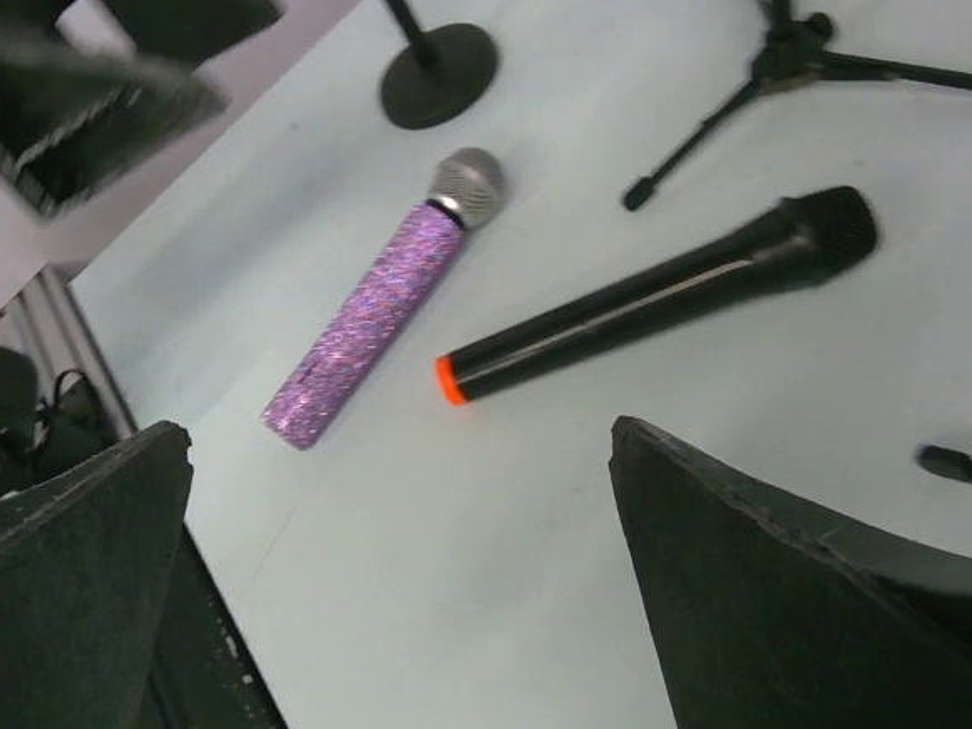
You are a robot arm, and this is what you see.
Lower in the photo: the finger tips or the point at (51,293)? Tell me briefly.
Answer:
In the photo, the finger tips appear lower than the point at (51,293).
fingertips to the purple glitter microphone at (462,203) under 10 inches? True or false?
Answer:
false
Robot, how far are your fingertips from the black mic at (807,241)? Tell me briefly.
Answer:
Something like 11.5 inches.
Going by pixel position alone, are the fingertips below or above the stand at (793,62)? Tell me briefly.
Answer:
In the 2D image, the fingertips are below the stand at (793,62).
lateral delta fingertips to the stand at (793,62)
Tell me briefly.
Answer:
9.1 inches right or so.
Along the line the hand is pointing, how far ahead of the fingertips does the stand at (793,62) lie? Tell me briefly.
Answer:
Still 12.5 inches.
